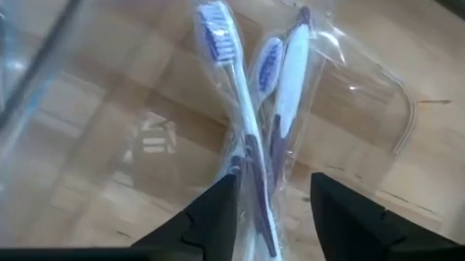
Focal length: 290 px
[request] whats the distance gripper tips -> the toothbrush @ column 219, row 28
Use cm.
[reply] about 8.2 cm
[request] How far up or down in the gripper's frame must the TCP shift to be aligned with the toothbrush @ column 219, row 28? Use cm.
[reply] up by 5.5 cm
